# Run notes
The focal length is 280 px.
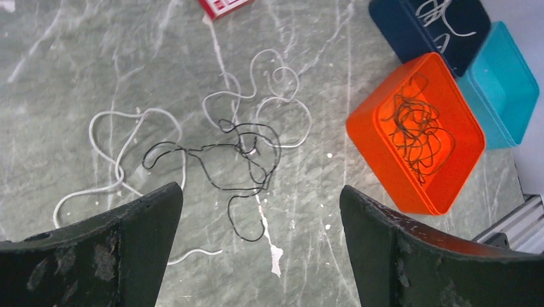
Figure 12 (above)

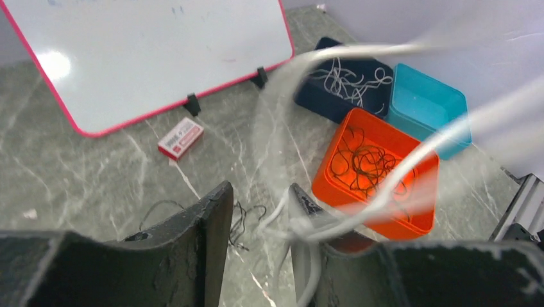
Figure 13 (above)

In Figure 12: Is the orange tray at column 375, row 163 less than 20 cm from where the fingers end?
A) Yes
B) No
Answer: B
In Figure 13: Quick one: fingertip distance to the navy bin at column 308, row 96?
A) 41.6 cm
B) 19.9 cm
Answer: A
